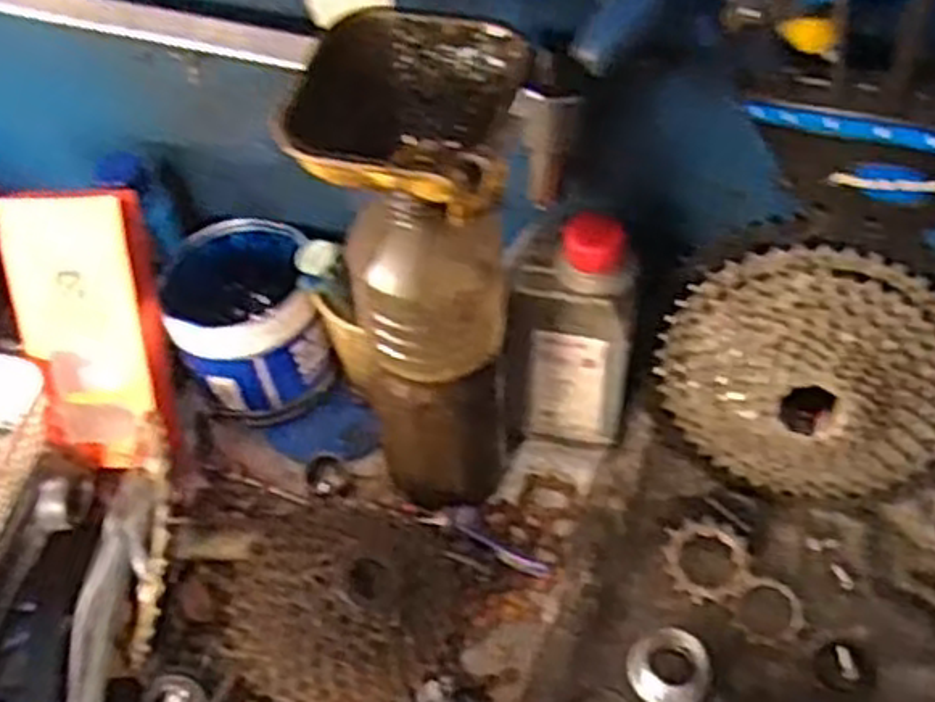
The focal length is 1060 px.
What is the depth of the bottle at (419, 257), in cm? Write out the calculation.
Endpoints: (457, 15), (422, 506)
True span ≈ 25.2 cm
Span in pixels = √((457 - 422)² + (506 - 15)²) = 492 px
Depth = focal length · true span / span in pixels = 1060 · 25.2 / 492 = 54.3 cm
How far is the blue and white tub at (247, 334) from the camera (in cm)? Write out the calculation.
Endpoints: (249, 218), (251, 423)
True span ≈ 13.5 cm
Span in pixels = √((251 - 249)² + (423 - 218)²) = 205 px
Depth = focal length · true span / span in pixels = 1060 · 13.5 / 205 = 69.8 cm
